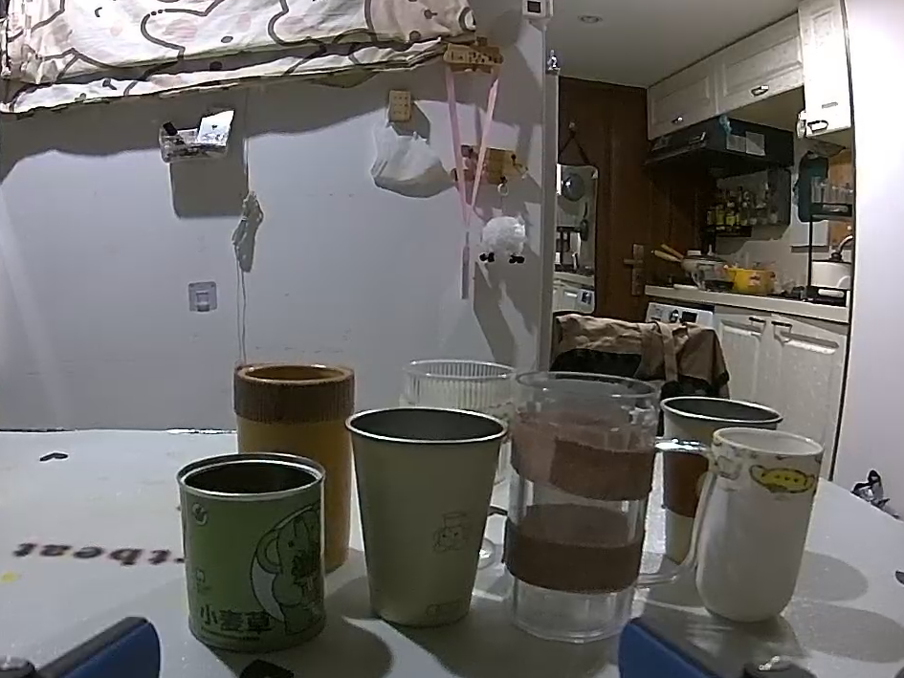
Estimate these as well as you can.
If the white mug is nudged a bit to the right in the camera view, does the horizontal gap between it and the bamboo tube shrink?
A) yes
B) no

B

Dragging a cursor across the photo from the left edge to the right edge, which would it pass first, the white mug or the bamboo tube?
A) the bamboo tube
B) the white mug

A

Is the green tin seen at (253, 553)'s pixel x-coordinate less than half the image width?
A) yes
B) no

A

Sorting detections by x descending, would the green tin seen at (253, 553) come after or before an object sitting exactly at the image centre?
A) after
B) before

A

